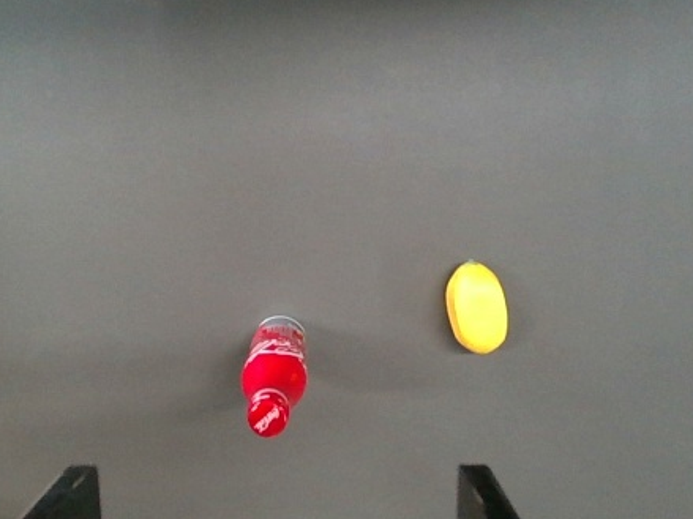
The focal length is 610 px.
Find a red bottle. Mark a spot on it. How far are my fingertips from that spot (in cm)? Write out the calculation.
Where the fingertips would meet: pixel (272, 476), depth ≈ 15.5 cm
Red bottle: pixel (273, 377), depth ≈ 45.4 cm
Forward = object depth - fingertip depth = 45.4 - 15.5 = 29.9 cm
Right of the fingertips ≈ -1.7 cm
Down from the fingertips ≈ 2.9 cm
Distance = √(forward² + right² + down²) = √(29.9² + (-1.7)² + 2.9²) = 30.1 cm
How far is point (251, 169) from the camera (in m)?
0.574
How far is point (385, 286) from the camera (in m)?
0.590
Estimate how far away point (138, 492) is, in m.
0.614
